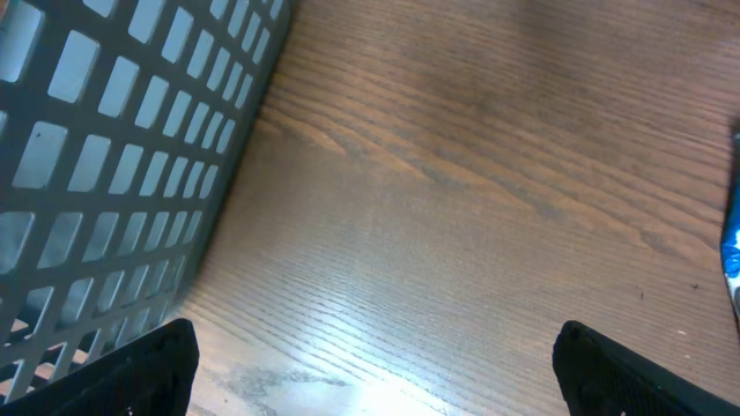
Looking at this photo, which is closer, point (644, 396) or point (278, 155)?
point (644, 396)

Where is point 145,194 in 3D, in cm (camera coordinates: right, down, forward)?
(-13.0, -0.8, 21.3)

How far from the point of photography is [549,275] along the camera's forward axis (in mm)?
298

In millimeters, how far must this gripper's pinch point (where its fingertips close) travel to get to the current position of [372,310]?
226

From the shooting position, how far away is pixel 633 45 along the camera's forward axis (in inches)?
11.66

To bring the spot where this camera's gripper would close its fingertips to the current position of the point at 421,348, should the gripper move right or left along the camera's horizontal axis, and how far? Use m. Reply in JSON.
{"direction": "right", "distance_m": 0.041}

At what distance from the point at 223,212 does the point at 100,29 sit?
205mm

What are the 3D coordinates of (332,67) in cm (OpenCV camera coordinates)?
(-3.5, -12.4, 32.9)

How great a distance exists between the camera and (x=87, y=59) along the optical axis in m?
0.147

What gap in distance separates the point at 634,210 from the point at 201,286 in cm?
36.7

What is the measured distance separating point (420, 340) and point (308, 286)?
105 millimetres

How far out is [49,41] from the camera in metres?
0.131

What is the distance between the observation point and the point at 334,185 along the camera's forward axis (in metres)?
0.324

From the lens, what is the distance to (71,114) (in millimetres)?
148

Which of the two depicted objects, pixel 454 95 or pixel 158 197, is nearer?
pixel 158 197

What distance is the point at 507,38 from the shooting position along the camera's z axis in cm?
31.0

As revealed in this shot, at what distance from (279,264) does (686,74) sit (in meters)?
0.362

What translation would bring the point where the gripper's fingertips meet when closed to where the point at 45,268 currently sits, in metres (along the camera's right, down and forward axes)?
(-0.144, -0.007, 0.069)

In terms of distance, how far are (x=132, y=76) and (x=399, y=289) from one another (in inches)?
9.17

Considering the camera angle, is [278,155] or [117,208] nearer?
[117,208]

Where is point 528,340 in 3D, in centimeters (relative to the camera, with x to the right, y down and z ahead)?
(12.5, 10.4, 29.7)

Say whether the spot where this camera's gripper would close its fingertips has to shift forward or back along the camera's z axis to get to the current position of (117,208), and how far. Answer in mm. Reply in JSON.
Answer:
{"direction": "forward", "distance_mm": 98}

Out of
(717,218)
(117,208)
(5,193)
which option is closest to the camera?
(5,193)

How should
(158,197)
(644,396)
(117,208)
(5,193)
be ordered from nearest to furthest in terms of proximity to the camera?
(644,396)
(5,193)
(117,208)
(158,197)

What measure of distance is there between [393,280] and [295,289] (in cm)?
8.6

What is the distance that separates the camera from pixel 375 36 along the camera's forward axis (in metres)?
0.325

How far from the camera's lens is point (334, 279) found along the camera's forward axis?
0.321 metres
